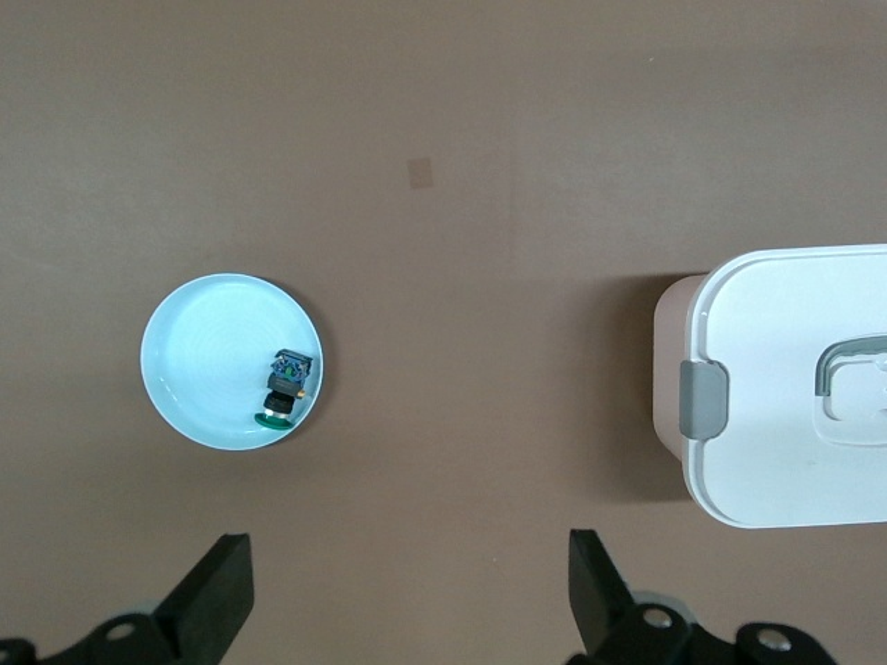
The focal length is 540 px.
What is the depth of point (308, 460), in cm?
58.5
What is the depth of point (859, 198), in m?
0.568
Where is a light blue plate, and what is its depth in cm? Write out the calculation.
Location: (214, 338)
Endpoints: (232, 275), (232, 449)
Apparent size = 449 − 275 = 174 px
Physical size ≈ 18.3 cm
Distance from the camera = focal length × physical size / apparent size = 540 × 18.3 / 174 = 56.8 cm
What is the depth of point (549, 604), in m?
0.619
